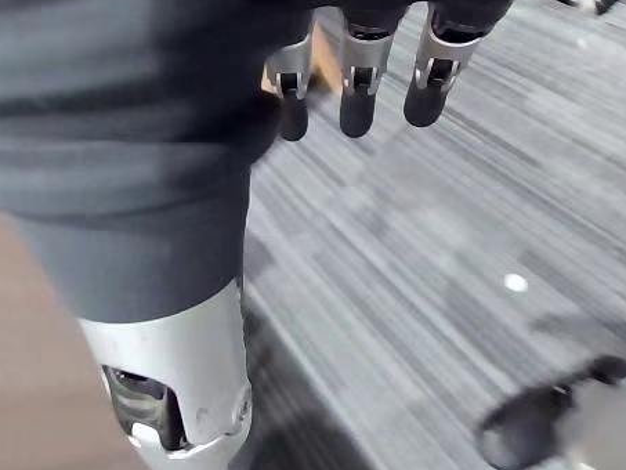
Estimate the distance between the camera and the spot at <339, 292>.
A: 26 in B: 40 in
Answer: A
How do the spot at <42, 383> and the spot at <137, 213> compare, which is closer to the camera?
A: the spot at <42, 383> B: the spot at <137, 213>
Answer: B
Which is nearer in depth, the spot at <601, 239> or the spot at <328, 223>?
A: the spot at <601, 239> B: the spot at <328, 223>
Answer: A
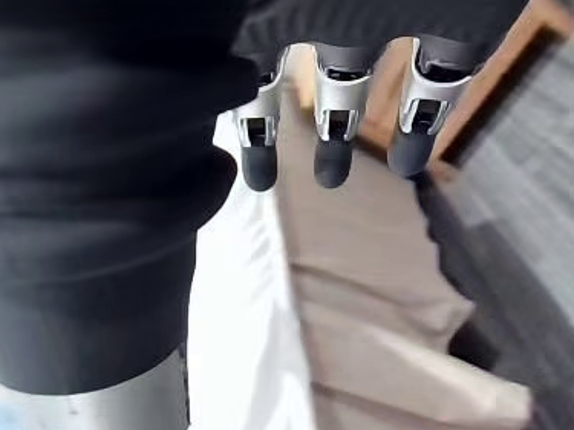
Estimate the distance between the camera and the spot at <528, 146>.
A: 85 in B: 39 in
Answer: B
How do the spot at <456, 262> and the spot at <2, 314> compare, which is closer to the camera?
A: the spot at <456, 262> B: the spot at <2, 314>
Answer: B
Which is nearer in depth, the spot at <476, 13> or the spot at <423, 364>?
A: the spot at <476, 13> B: the spot at <423, 364>
Answer: A
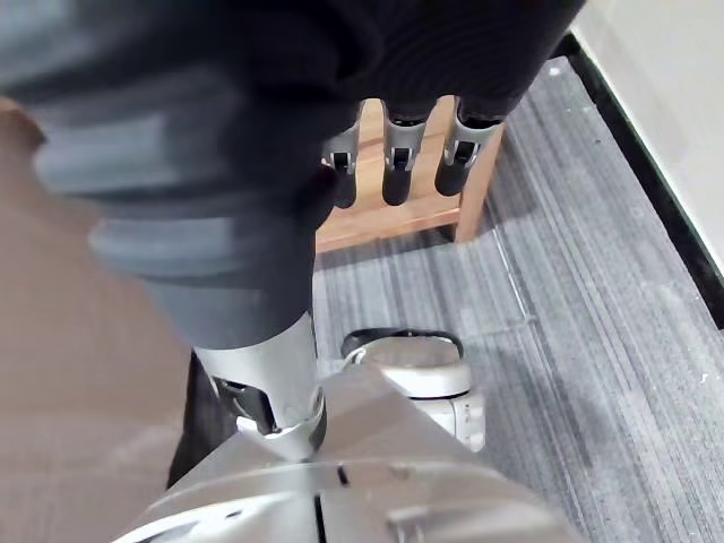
Estimate the distance between the camera and the spot at <691, 83>.
A: 7 in B: 4 in C: 20 in D: 12 in
Answer: C
How do the spot at <563, 258> and the spot at <321, 508> compare, which is closer to the camera?
A: the spot at <563, 258> B: the spot at <321, 508>
Answer: B
Which is nearer in depth, the spot at <78, 198> or the spot at <657, 71>?
A: the spot at <657, 71> B: the spot at <78, 198>
Answer: B
